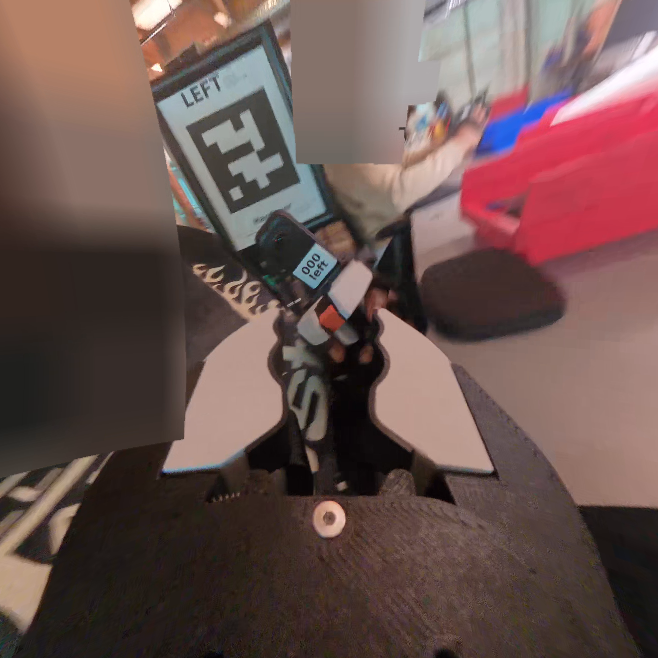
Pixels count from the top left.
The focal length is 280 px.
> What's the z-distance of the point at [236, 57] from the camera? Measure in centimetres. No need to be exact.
44 centimetres
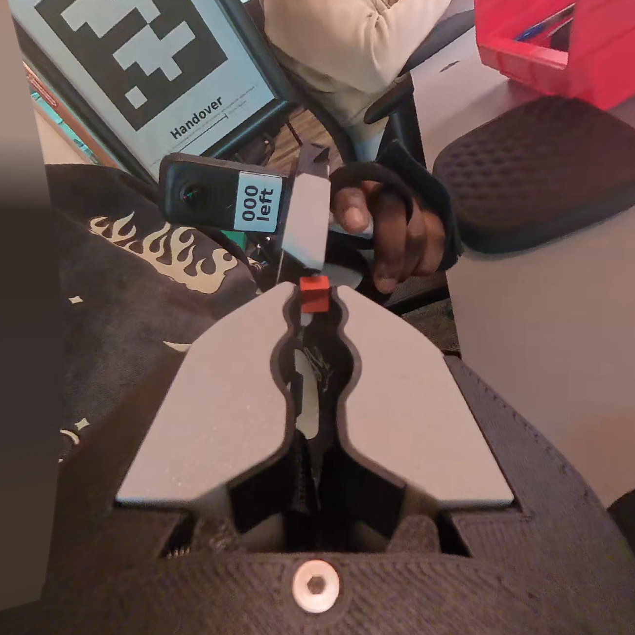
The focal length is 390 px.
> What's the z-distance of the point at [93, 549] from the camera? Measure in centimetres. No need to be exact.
6 centimetres
